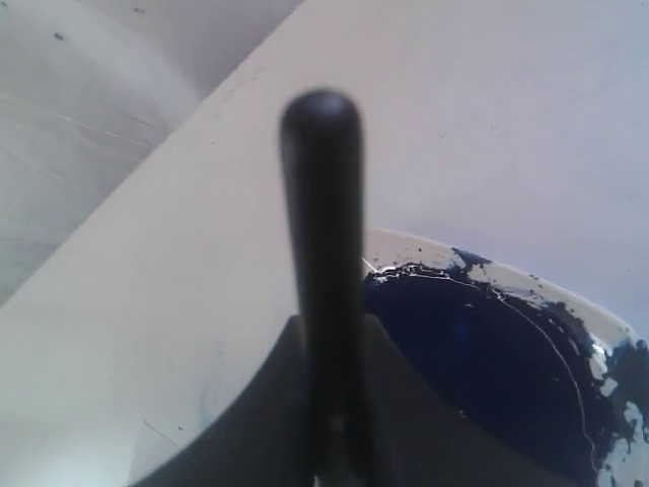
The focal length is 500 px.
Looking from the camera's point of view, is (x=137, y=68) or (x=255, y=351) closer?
(x=255, y=351)

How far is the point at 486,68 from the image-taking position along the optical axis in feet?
1.210

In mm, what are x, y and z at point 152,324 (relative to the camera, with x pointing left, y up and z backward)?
(204, -121, -599)

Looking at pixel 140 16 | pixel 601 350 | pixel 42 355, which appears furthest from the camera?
pixel 42 355

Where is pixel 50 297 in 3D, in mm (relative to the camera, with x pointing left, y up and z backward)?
(456, -126, -843)

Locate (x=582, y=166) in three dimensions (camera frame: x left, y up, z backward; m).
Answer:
(-0.157, 0.034, -0.305)

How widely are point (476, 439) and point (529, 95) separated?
31.6 centimetres

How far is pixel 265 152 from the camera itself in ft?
1.733

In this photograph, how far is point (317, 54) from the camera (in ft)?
1.664

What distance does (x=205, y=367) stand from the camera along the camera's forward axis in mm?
512

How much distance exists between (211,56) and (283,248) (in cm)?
35.1

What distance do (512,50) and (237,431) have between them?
0.354 metres

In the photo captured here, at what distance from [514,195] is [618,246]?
6.9 cm

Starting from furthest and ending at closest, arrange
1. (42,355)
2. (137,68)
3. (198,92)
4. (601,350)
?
1. (42,355)
2. (198,92)
3. (137,68)
4. (601,350)

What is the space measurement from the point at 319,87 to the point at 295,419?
17.10 inches

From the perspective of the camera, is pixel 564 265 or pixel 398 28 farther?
pixel 398 28

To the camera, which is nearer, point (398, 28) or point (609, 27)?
point (609, 27)

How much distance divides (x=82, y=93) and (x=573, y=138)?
656mm

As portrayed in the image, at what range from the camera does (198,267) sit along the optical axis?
0.563 m

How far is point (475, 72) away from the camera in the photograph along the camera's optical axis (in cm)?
37.4

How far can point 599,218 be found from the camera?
0.954ft

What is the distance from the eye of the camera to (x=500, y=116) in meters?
0.351

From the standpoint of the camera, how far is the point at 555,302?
28.0 centimetres
